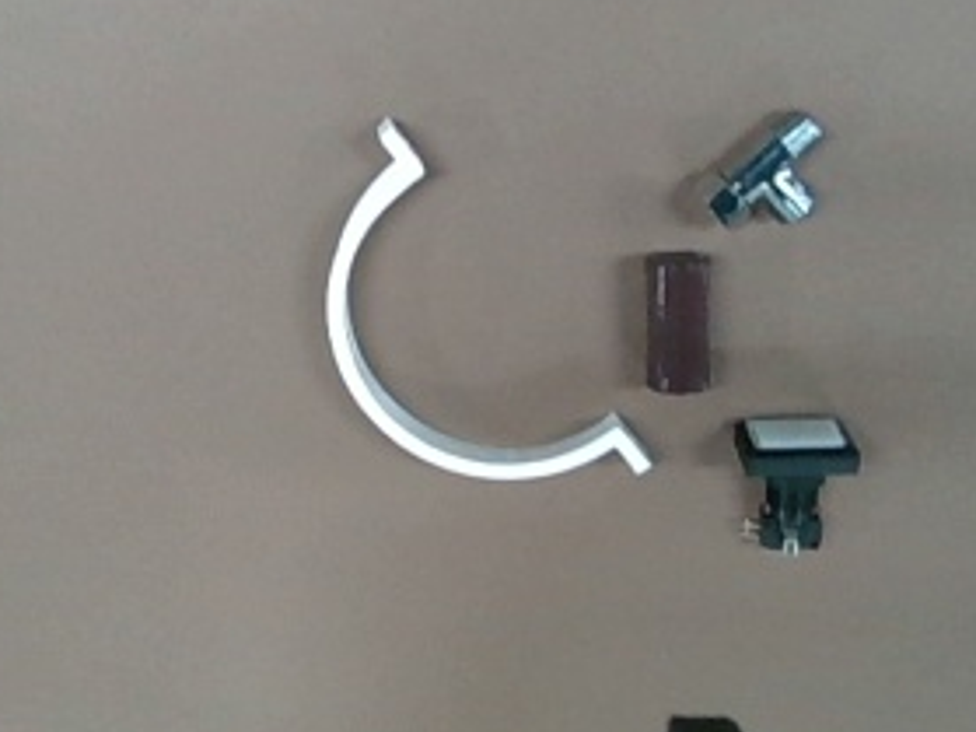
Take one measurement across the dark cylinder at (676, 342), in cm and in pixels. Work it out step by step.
Real span ≈ 6.4 cm
Opposite edges: (676, 253), (676, 394)
Apparent span = 394 − 253 = 141 px
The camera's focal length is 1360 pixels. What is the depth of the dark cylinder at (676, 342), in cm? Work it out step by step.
Depth = focal length × real span / apparent span = 1360 × 6.4 / 141 = 61.7 cm
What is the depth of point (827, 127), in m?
0.607
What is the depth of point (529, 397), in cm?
64.6
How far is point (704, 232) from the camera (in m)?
0.622
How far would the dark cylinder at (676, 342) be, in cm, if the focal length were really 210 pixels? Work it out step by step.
Depth = focal length × real span / apparent span = 210 × 6.4 / 141 = 9.5 cm
